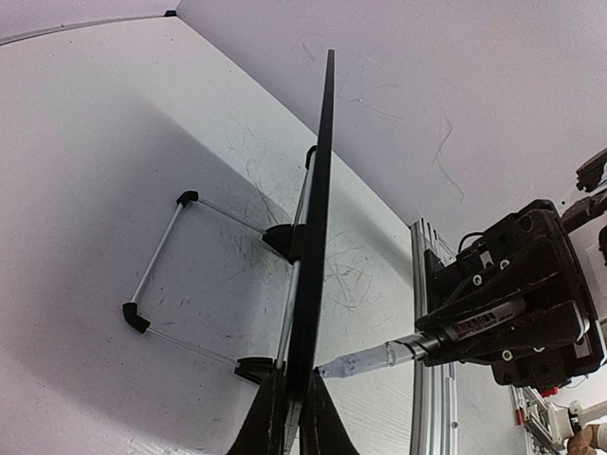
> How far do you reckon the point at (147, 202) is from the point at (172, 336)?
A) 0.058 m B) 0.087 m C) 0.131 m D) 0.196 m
C
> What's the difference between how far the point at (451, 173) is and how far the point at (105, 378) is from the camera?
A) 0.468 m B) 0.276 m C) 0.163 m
A
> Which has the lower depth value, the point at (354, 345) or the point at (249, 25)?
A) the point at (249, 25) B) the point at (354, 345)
B
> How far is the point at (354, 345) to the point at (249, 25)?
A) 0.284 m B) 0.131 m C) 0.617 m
C
